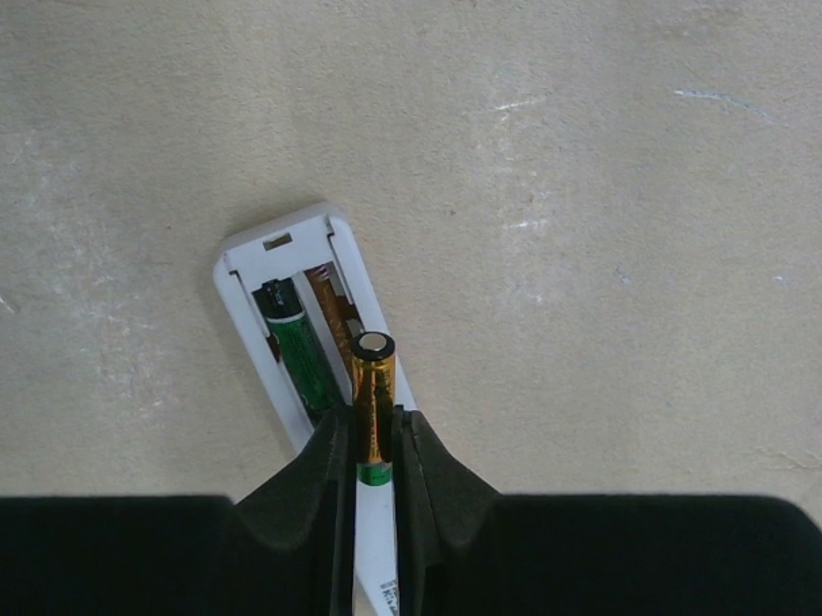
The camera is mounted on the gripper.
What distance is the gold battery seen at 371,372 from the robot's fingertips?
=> 1.5 cm
